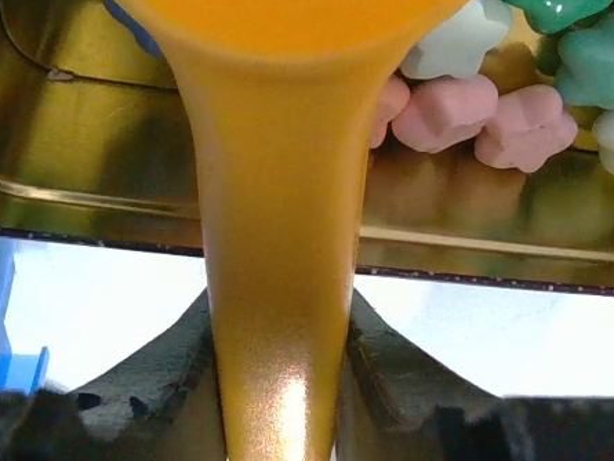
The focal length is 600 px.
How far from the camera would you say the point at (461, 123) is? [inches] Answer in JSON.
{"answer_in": 5.4}

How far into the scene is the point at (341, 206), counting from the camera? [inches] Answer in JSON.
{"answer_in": 3.2}

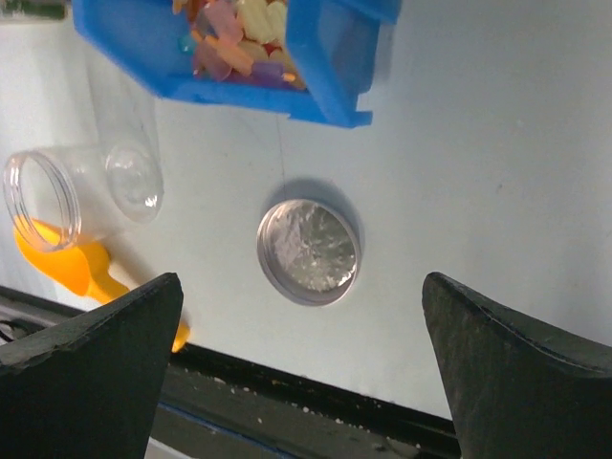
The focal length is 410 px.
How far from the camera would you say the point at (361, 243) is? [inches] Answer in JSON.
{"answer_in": 11.8}

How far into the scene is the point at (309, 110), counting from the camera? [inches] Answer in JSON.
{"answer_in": 9.2}

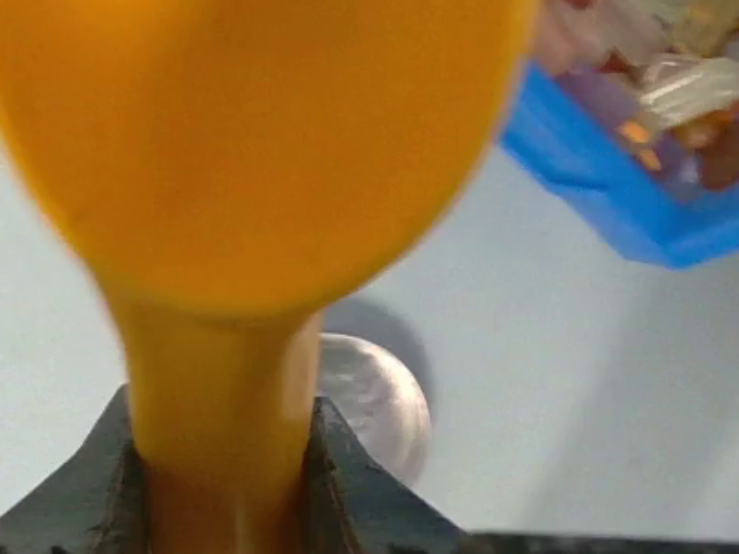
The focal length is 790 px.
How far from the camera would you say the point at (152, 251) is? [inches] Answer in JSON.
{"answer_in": 3.2}

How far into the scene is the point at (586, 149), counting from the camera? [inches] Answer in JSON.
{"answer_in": 10.8}

